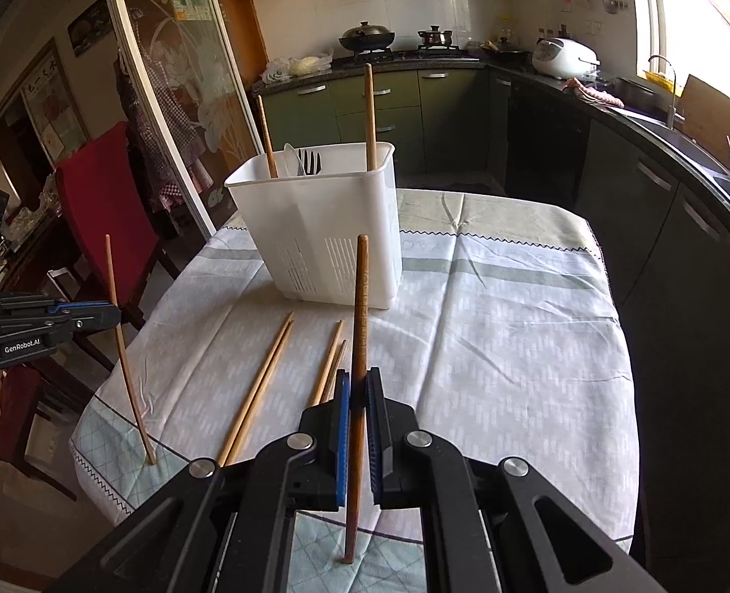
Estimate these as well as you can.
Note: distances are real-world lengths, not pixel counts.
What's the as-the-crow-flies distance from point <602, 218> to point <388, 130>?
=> 123.9 cm
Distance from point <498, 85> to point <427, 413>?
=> 165.9 cm
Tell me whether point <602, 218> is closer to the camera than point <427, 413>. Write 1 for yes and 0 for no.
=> 0
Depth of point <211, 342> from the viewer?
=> 33.5 cm
